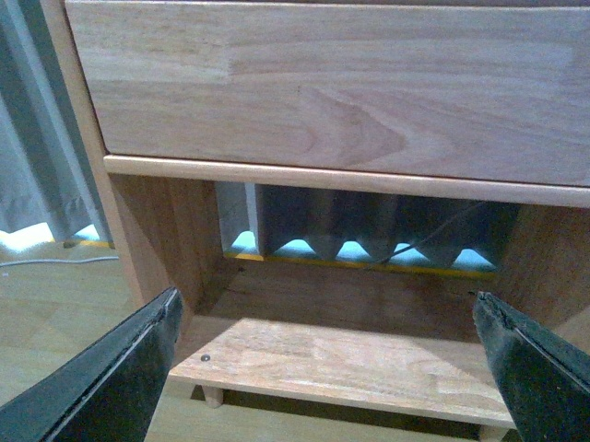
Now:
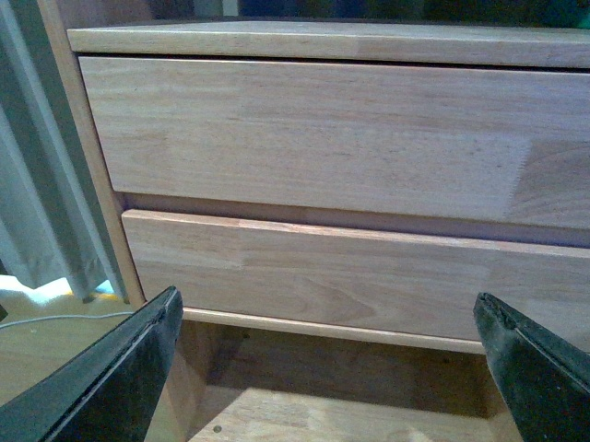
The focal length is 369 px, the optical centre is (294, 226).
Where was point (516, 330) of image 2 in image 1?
on the gripper
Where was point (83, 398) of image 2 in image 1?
on the gripper
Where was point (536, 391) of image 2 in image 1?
on the gripper
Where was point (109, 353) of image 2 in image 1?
on the gripper
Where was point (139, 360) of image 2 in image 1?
on the gripper
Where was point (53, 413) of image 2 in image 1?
on the gripper
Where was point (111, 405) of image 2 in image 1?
on the gripper
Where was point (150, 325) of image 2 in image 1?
on the gripper
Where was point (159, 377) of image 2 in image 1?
on the gripper
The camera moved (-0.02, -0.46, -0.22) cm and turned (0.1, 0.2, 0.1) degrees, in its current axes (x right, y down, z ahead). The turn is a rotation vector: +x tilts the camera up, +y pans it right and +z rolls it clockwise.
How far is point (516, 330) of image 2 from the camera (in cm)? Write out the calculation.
Same point in image 1: it moves with the camera, so can't triangulate
Estimated depth ≈ 8.5 cm
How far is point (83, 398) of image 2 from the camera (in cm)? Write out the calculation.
Same point in image 1: it moves with the camera, so can't triangulate
Estimated depth ≈ 6.2 cm
